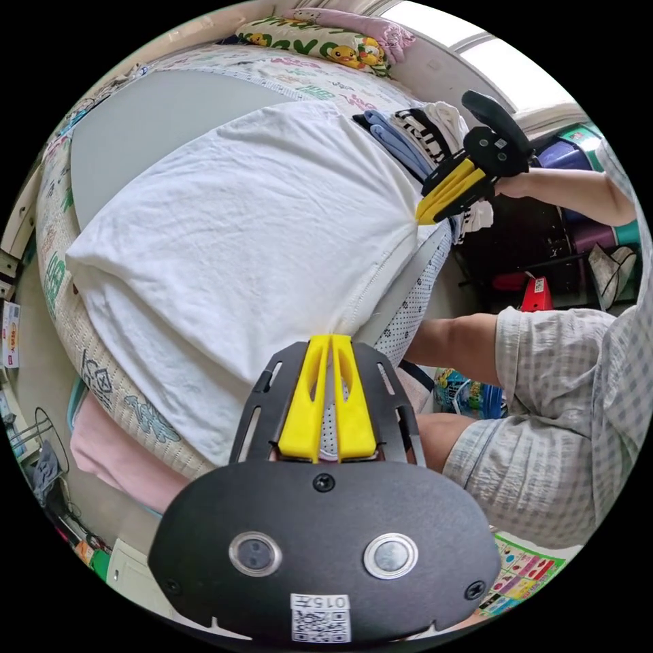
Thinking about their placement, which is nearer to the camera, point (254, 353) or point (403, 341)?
point (254, 353)

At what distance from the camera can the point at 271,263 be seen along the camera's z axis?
211 mm

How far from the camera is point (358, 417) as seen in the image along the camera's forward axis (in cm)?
7.2

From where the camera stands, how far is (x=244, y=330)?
0.194 meters

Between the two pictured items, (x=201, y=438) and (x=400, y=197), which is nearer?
(x=201, y=438)

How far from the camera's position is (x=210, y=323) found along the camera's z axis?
179mm

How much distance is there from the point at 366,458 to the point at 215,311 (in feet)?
0.641

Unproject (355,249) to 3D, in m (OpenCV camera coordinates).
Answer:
(0.036, -0.113, 0.244)

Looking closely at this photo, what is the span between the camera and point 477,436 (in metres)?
0.282

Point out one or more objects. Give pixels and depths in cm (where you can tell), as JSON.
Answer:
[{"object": "grey board", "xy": [135, 129]}, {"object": "white short sleeve", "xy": [252, 231], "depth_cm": 20.2}]

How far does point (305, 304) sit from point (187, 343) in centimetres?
14.2

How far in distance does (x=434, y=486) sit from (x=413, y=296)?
0.300 meters

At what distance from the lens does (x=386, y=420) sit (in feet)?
0.230

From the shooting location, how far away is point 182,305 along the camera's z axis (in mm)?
169

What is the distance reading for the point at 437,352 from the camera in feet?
1.701

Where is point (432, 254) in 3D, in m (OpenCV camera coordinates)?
(0.201, -0.154, 0.323)

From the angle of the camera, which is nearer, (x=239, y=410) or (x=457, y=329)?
(x=239, y=410)

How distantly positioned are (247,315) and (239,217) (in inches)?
4.94
